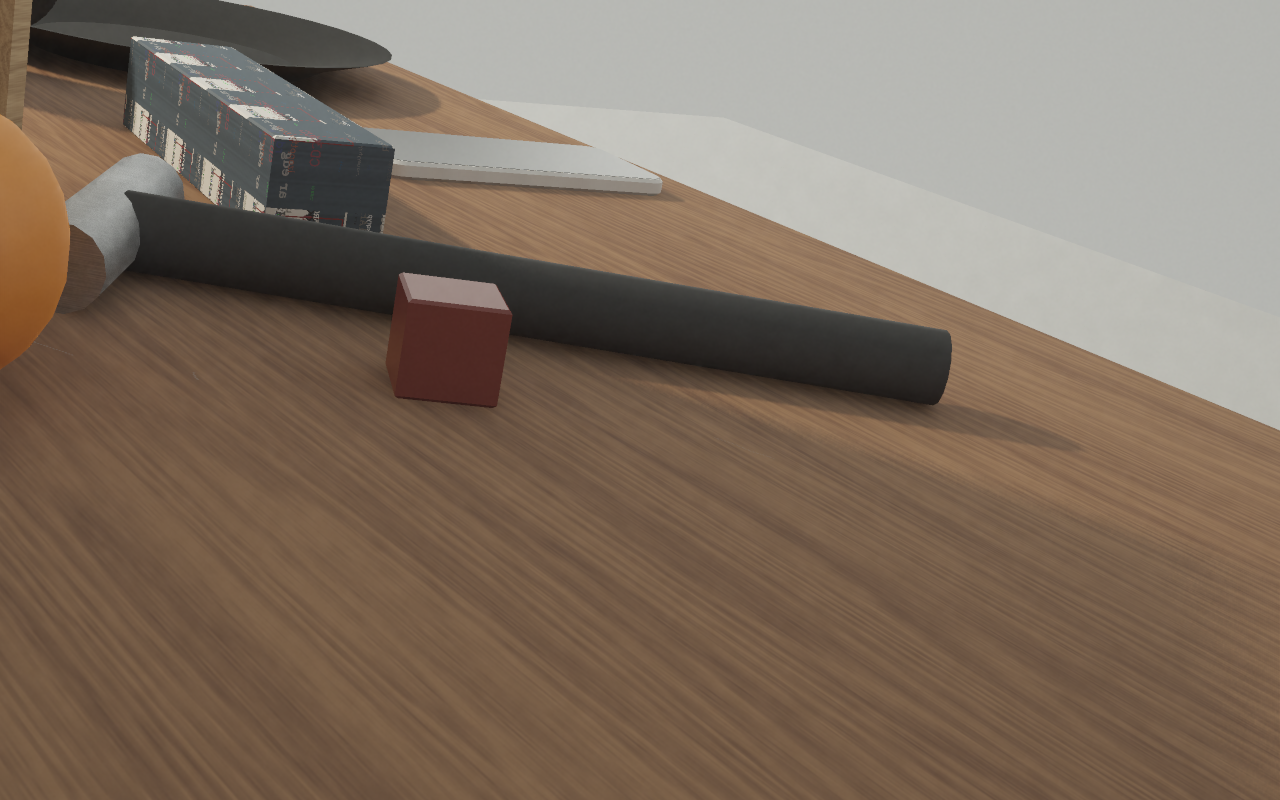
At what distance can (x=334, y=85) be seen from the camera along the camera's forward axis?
38.55 inches

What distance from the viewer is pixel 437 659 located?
343mm

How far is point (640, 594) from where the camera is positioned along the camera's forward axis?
39.1 centimetres

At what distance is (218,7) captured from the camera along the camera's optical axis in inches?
42.03

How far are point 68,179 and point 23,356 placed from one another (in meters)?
0.21

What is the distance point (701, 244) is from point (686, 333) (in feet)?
0.67

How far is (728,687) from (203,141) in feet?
1.31

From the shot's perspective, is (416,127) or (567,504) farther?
(416,127)

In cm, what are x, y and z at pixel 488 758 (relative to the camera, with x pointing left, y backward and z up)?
(2.7, -31.0, -6.3)

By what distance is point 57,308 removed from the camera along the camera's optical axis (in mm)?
503

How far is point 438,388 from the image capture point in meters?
0.49

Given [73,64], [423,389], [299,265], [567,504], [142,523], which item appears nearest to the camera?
[142,523]

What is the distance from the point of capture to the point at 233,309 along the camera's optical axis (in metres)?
0.54

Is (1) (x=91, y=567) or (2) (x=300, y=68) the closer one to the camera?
(1) (x=91, y=567)

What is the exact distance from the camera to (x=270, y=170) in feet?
2.00

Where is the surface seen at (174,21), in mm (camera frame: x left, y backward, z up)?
(275, -1042, 223)

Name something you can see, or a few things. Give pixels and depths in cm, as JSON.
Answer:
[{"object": "plate", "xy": [201, 27], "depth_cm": 104.3}, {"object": "hammer", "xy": [533, 290], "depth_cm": 55.2}]

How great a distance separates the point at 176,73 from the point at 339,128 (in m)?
0.10
